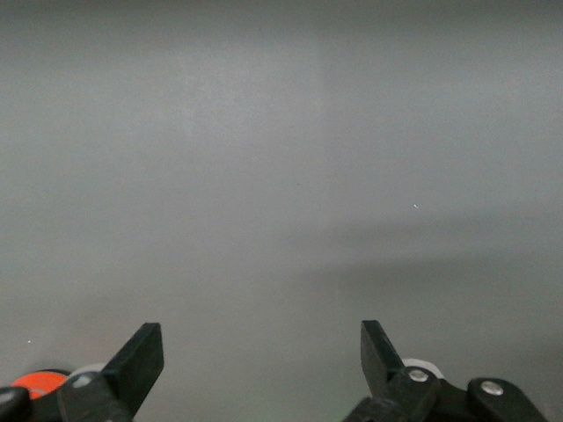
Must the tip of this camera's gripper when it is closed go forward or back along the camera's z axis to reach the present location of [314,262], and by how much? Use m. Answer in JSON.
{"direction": "forward", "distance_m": 0.402}

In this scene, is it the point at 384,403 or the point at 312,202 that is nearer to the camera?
the point at 384,403

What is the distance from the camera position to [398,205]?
0.544 metres

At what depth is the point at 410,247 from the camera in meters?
0.556

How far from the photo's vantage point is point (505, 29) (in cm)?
49.1

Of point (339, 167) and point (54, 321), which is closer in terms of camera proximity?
point (339, 167)

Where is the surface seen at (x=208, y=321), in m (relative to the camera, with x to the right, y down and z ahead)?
(-0.132, 0.186, 0.594)

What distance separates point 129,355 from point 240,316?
0.486 metres

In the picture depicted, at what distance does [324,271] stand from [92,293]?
40.5 centimetres

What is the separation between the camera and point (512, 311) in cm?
56.9

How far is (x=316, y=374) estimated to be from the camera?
604 mm

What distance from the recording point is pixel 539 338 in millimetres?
575

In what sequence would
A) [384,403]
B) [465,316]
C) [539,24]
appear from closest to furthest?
[384,403], [539,24], [465,316]

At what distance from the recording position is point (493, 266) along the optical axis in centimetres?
55.6

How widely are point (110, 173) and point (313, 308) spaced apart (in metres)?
0.404

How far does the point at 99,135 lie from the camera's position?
54.2cm

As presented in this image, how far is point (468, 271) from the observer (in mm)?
559

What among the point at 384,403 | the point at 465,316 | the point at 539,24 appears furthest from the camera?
the point at 465,316

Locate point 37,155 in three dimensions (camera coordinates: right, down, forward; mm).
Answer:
(-403, -97, 552)

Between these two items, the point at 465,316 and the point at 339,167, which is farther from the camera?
the point at 465,316

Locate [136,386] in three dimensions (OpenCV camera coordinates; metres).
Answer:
(-0.055, 0.064, 0.126)

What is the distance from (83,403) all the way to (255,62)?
1.659ft

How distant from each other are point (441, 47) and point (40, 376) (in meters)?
0.855

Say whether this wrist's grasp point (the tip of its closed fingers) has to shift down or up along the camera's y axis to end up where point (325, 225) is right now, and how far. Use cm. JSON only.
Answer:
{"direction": "up", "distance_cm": 4.5}

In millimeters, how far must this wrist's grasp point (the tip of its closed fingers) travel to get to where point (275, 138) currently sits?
410

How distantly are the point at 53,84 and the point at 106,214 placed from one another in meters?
0.217

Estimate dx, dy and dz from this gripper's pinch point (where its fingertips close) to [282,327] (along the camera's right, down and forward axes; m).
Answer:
(0.008, 0.133, 0.426)
